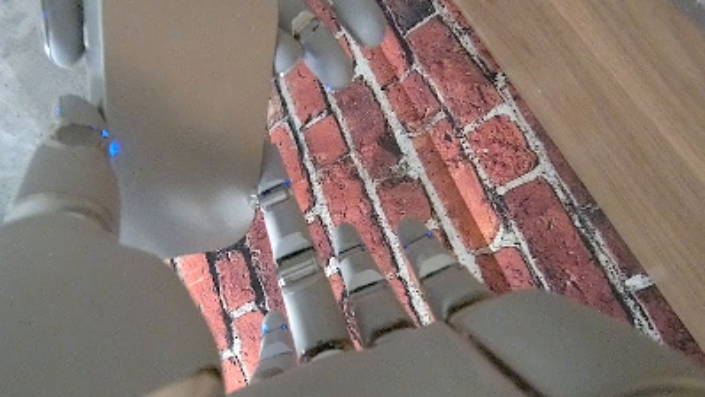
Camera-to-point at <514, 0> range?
49.3 cm
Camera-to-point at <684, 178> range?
36.4 cm
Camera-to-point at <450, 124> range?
60.7 cm
